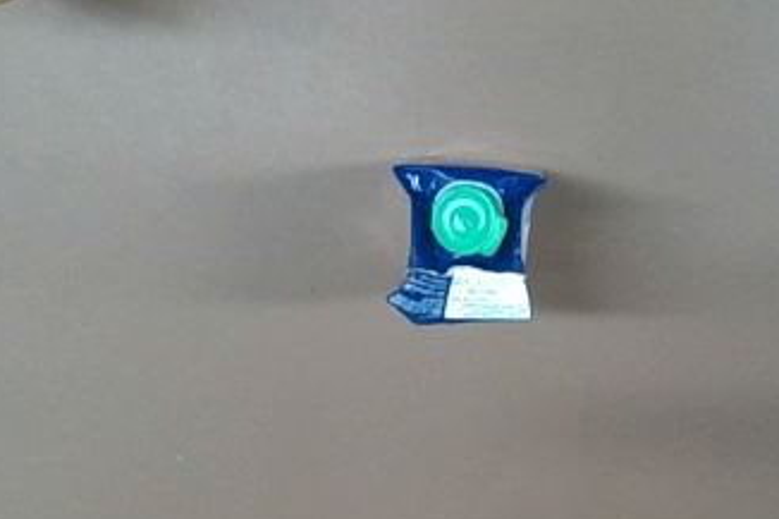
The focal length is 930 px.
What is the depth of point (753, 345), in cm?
62.4
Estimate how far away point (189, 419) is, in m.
0.65
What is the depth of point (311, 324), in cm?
63.2
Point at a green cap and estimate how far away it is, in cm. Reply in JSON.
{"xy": [469, 218], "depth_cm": 41.0}
